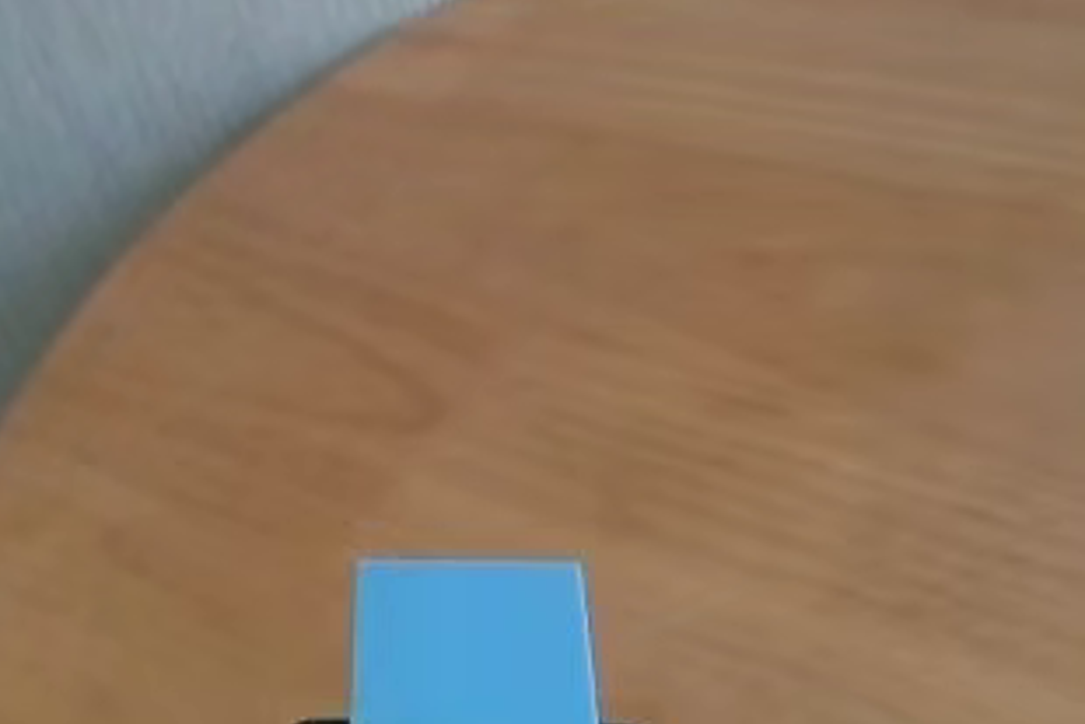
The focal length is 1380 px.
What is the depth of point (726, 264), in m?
0.32
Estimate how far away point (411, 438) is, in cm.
30.0
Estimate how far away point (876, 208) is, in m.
0.32
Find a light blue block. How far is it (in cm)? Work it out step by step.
Location: (474, 652)
Edges: (351, 717), (596, 717)
Size in the image = 596 - 351 = 245 px
Physical size ≈ 3.0 cm
Distance from the camera = focal length · physical size / size in the image = 1380 · 3.0 / 245 = 16.9 cm
